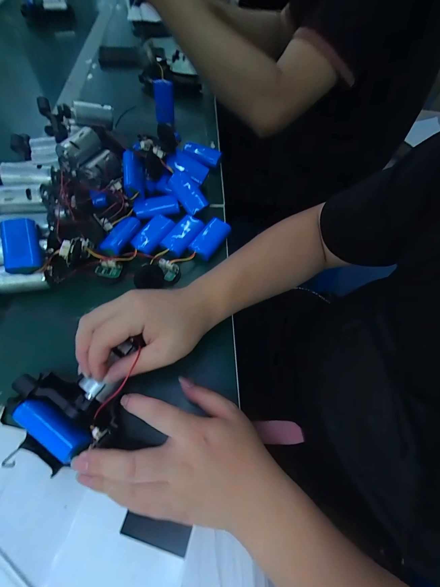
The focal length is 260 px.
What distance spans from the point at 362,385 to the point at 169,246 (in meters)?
0.33

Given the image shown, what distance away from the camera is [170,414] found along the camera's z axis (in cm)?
22.2

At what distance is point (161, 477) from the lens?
0.20m

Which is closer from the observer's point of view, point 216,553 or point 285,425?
point 216,553

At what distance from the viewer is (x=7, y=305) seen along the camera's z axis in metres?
0.32

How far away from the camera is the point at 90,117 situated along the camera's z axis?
42.9 centimetres

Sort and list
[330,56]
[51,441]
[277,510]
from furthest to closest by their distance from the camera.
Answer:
1. [330,56]
2. [51,441]
3. [277,510]

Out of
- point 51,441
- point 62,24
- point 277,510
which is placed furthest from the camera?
point 62,24

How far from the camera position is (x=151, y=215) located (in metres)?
0.38

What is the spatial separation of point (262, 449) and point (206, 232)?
0.28 m

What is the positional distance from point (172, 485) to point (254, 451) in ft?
0.24

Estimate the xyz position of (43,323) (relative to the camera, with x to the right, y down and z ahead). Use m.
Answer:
(-0.220, 0.037, 0.319)

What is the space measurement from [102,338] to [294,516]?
207 mm

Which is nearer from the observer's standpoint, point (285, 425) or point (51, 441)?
point (51, 441)

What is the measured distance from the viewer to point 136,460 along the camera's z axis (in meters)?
0.20

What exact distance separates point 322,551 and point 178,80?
0.83m

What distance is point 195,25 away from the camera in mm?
339

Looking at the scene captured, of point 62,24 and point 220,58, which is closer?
point 220,58

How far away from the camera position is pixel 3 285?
11.91 inches

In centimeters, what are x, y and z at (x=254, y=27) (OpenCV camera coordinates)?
(8.0, -62.6, 60.4)

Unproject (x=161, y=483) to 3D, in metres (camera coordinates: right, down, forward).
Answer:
(-0.045, 0.149, 0.201)

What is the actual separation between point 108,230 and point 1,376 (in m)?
0.22

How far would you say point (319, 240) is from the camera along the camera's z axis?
1.132ft
